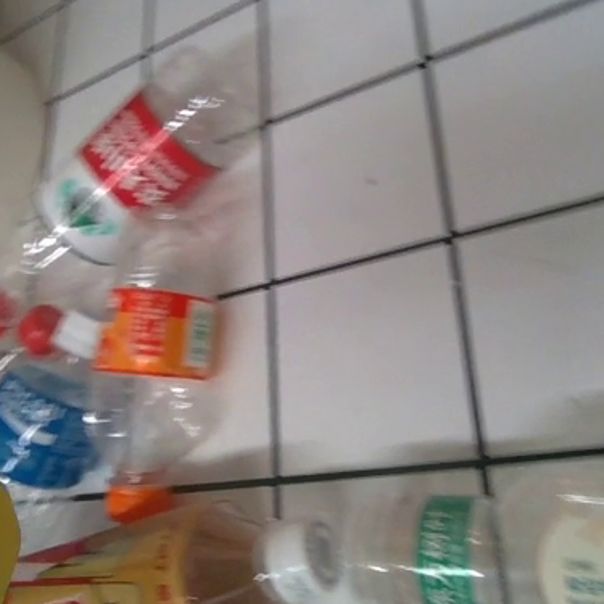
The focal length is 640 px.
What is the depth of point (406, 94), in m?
0.330
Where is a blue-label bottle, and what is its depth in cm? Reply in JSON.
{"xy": [37, 430], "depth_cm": 31.7}
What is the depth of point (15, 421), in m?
0.317
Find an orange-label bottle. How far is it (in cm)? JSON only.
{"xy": [158, 335], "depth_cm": 30.4}
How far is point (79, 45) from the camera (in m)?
0.504
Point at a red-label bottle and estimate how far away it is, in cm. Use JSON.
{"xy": [142, 157], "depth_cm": 33.9}
